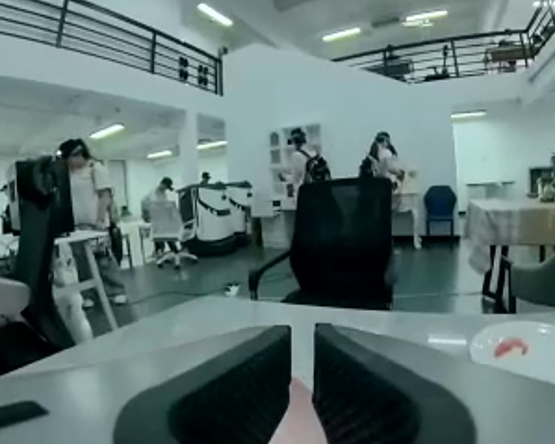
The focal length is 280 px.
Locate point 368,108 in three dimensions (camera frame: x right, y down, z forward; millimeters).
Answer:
(1282, -1599, 3629)

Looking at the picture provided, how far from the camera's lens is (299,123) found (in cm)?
407.8

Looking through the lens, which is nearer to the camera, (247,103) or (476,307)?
(476,307)

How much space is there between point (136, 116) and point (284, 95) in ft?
8.105

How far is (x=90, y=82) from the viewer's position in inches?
112.92

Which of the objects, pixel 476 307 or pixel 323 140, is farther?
pixel 323 140

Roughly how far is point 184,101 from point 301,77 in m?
1.910

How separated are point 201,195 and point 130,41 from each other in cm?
257.0

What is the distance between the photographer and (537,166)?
13.723 feet

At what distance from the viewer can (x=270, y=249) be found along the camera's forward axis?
398.9 cm

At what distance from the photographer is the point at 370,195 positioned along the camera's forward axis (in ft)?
3.902

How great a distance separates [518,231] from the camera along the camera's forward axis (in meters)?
1.197

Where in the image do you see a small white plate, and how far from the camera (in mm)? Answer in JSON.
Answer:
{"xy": [535, 355], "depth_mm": 236}

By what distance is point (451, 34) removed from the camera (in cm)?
605.2

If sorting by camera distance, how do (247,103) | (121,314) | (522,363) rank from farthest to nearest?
(247,103) > (121,314) > (522,363)

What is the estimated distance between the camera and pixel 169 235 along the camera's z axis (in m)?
3.363

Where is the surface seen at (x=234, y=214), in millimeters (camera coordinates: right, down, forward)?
(-648, -107, 4251)

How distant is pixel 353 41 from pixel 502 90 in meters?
4.801
